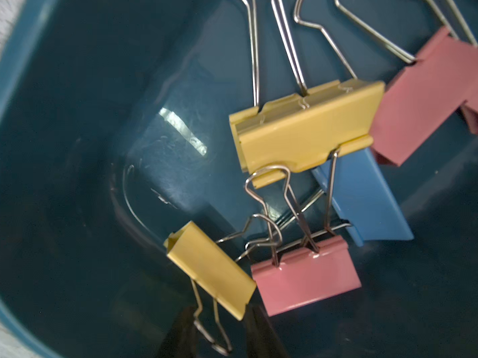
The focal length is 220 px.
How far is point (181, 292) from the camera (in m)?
0.12
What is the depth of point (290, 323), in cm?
12.9
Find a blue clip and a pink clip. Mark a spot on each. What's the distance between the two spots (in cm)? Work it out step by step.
Blue clip: pixel (364, 202), depth ≈ 10.8 cm
Pink clip: pixel (312, 277), depth ≈ 11.6 cm
Difference across the image ≈ 4.3 cm
Depth difference = 11.6 − 10.8 = 0.8 cm
Straight-line distance = √(difference across the image² + depth difference²) = √(4.3² + 0.8²) = 4.4 cm
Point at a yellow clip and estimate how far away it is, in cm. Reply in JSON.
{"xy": [194, 252], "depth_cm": 10.4}
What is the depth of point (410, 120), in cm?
9.6
